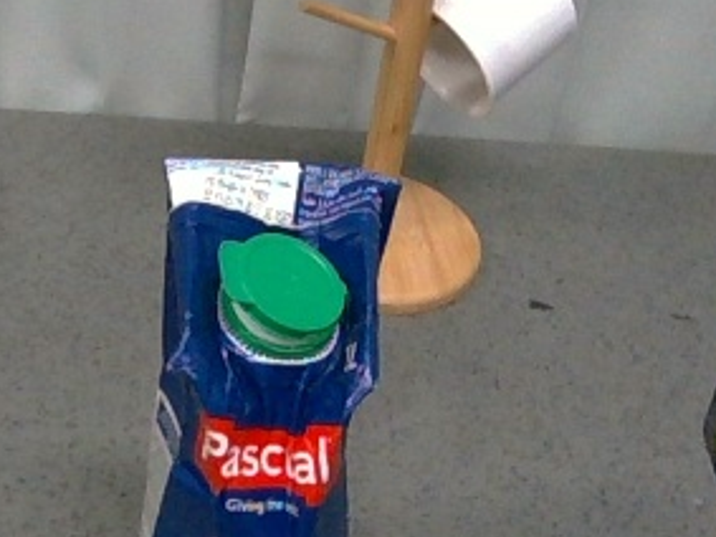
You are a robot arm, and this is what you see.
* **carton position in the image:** column 249, row 487
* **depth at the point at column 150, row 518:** 29 centimeters
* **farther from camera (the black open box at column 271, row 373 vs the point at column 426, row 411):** black open box not found
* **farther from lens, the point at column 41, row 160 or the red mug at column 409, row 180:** no red mug in this image
